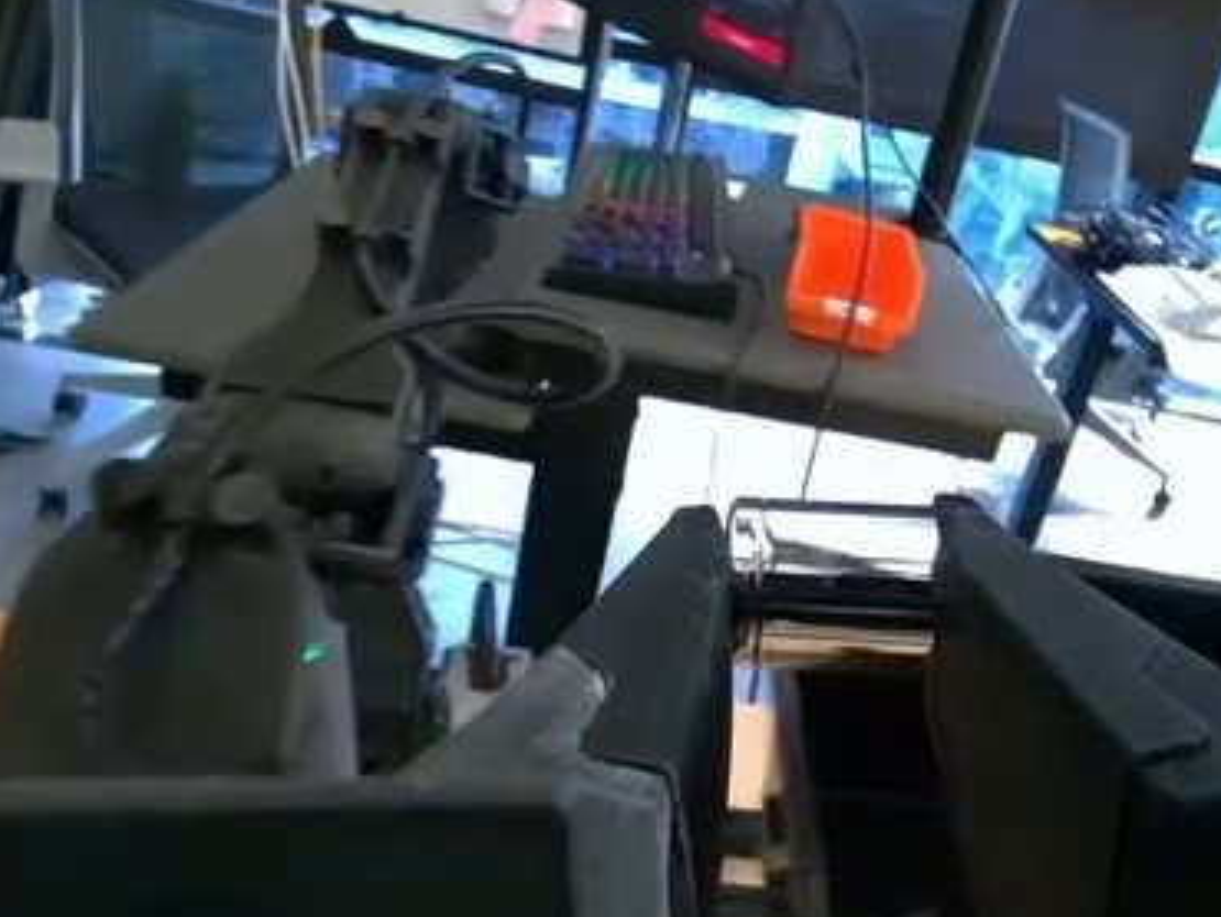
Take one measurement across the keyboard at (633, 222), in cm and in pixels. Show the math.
Actual size ~ 13.8 cm
Edge pixels: (573, 212), (723, 239)
Size in pixels = sqrt((723 - 573)**2 + (239 - 212)**2) = 152 px
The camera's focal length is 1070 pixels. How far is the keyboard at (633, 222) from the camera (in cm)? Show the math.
Depth = focal length * actual size / size in pixels = 1070 * 13.8 / 152 = 97.1 cm
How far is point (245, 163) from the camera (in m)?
2.206
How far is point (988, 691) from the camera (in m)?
0.080
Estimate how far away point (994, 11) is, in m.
1.178
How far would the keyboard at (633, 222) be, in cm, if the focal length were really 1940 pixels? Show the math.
Depth = focal length * actual size / size in pixels = 1940 * 13.8 / 152 = 176.1 cm
